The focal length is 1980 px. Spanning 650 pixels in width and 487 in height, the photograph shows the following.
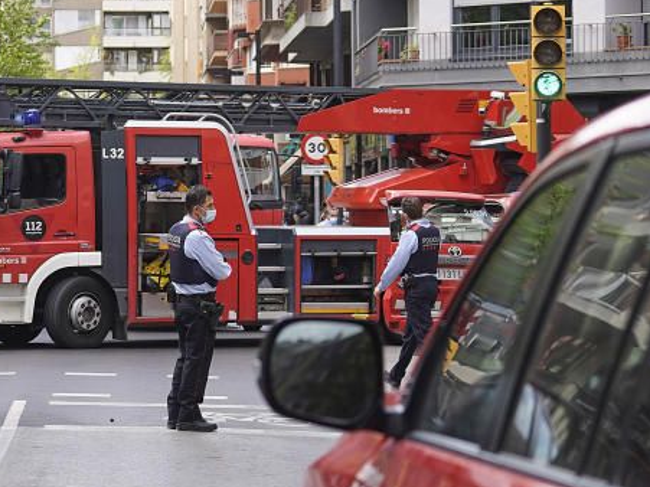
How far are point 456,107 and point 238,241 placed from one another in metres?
4.26

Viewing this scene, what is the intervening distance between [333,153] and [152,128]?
13238 millimetres

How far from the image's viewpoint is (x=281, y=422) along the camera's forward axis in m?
16.0

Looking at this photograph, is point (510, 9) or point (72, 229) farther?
point (510, 9)

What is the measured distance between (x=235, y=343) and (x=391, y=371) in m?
6.24

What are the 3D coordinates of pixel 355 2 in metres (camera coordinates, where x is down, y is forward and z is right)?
(-5.78, 47.53, 0.72)

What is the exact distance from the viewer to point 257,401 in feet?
59.5

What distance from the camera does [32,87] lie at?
2845 centimetres

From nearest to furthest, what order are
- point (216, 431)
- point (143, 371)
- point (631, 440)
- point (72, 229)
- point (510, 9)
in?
1. point (631, 440)
2. point (216, 431)
3. point (143, 371)
4. point (72, 229)
5. point (510, 9)

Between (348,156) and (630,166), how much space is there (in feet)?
173

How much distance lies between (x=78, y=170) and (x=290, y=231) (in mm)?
2886

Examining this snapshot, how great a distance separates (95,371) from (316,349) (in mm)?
17826

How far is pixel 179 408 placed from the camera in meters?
14.9

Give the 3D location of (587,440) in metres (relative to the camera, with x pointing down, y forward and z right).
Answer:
(0.26, 2.66, 0.34)

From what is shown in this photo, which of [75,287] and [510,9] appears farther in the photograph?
[510,9]

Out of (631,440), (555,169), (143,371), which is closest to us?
(631,440)

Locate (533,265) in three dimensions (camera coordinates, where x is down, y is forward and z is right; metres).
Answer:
(0.04, 3.46, 0.36)

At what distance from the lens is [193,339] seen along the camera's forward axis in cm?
1487

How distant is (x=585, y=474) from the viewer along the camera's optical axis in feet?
8.45

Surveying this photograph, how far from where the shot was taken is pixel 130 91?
29179mm

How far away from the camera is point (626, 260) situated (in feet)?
9.46

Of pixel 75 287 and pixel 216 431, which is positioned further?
pixel 75 287

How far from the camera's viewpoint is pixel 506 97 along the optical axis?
28.2 m
